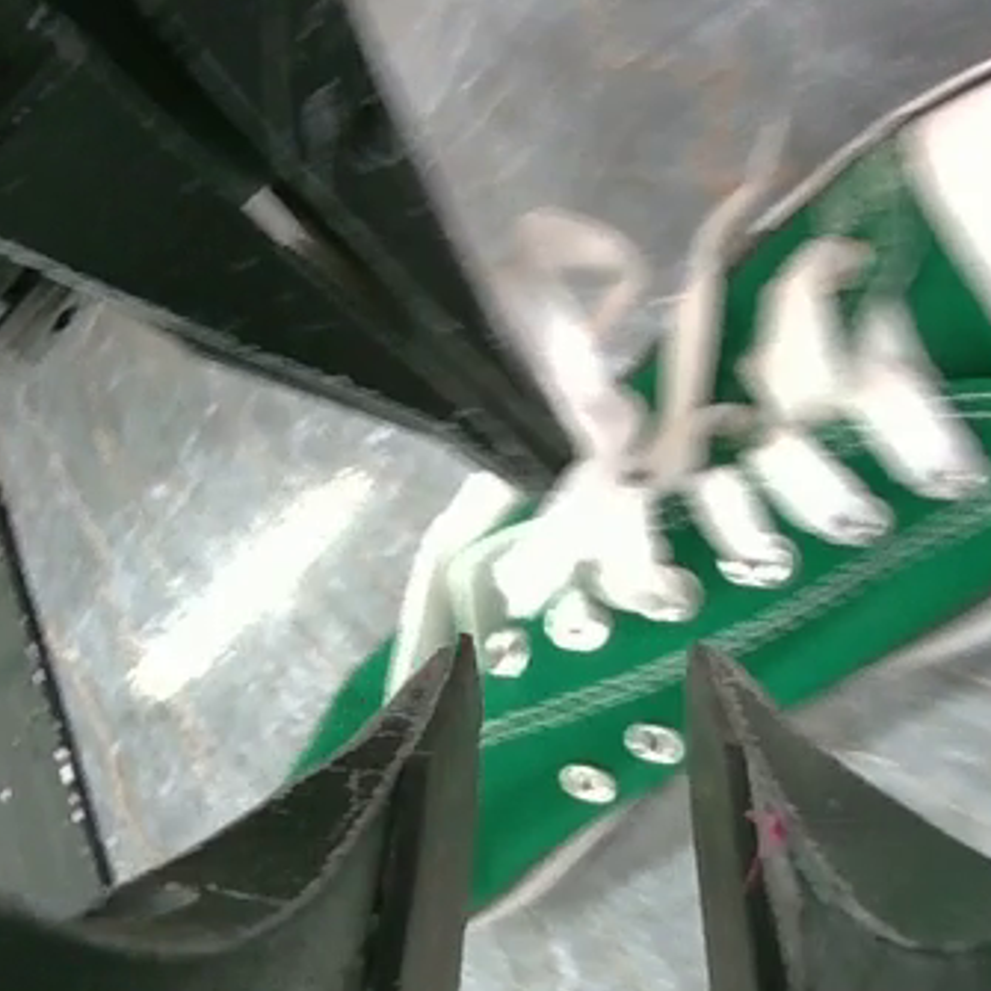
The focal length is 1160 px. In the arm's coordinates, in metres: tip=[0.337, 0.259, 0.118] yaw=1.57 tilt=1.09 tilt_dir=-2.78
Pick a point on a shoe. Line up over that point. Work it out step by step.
Shoe: pixel (954, 389)
Spot straight below the gripper: (799, 668)
Gap right in the picture ≈ 0.033 m
Gap up in the picture ≈ 0.044 m
Picture right, in the arm's axes = (cos(yaw), sin(yaw)) = (cos(1.57), sin(1.57)) = (0.001, 1.000)
Picture up, in the arm's axes = (-sin(yaw), cos(yaw)) = (-1.000, 0.001)
Move = gap right · picture right + gap up · picture up = 0.033 · (0.001, 1.000) + 0.044 · (-1.000, 0.001) = (-0.044, 0.033) m
Target = tip + move = (0.337, 0.259) + (-0.044, 0.033) = (0.293, 0.292) m
Length of the move = √((-0.044)² + 0.033²) = 0.055 m
Lined up before moving (within 0.02 m)? 0.055 ≥ 0.02, so no
